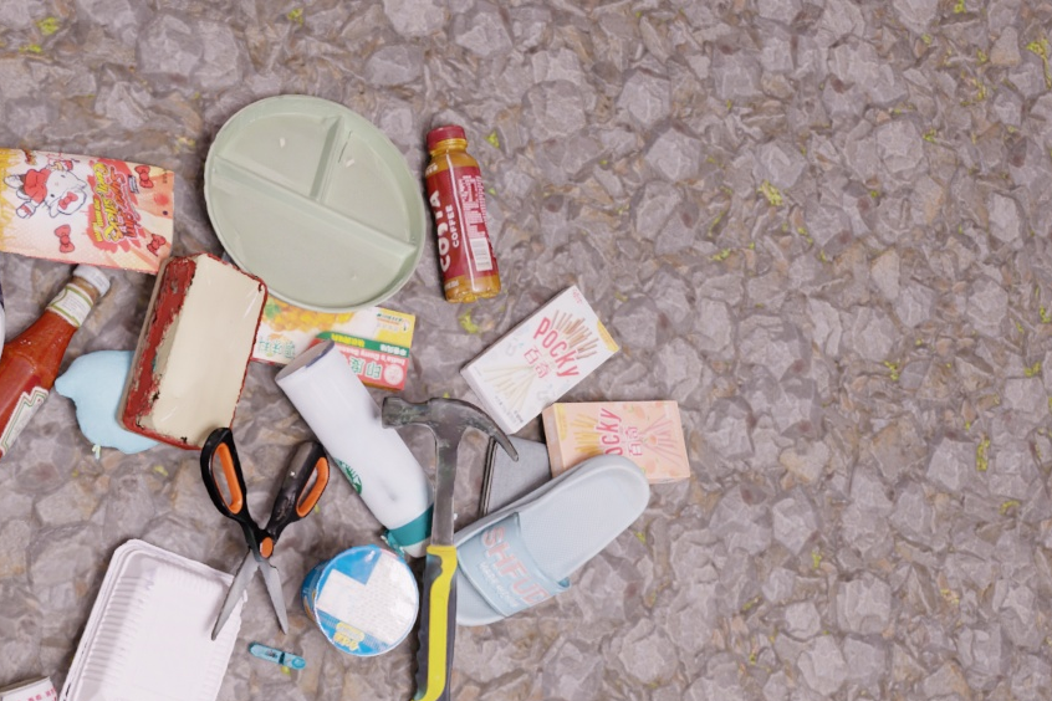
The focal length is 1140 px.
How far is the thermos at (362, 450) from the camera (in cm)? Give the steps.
Edges: (298, 355), (427, 538)
Real size across the view ≈ 21.5 cm
Size in pixels = √((427 - 298)² + (538 - 355)²) = 224 px
Distance = focal length × real size / size in pixels = 1140 × 21.5 / 224 = 109.4 cm
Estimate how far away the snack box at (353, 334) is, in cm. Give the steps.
Edges: (260, 322), (410, 355)
Real size across the view ≈ 15.2 cm
Size in pixels = √((410 - 260)² + (355 - 322)²) = 154 px
Distance = focal length × real size / size in pixels = 1140 × 15.2 / 154 = 112.5 cm
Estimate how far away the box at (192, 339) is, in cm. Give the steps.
Edges: (221, 259), (167, 443)
Real size across the view ≈ 17.1 cm
Size in pixels = √((221 - 167)² + (443 - 259)²) = 192 px
Distance = focal length × real size / size in pixels = 1140 × 17.1 / 192 = 101.5 cm
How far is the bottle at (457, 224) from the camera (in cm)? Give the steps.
Edges: (442, 125), (474, 300)
Real size across the view ≈ 18.2 cm
Size in pixels = √((474 - 442)² + (300 - 125)²) = 178 px
Distance = focal length × real size / size in pixels = 1140 × 18.2 / 178 = 116.6 cm
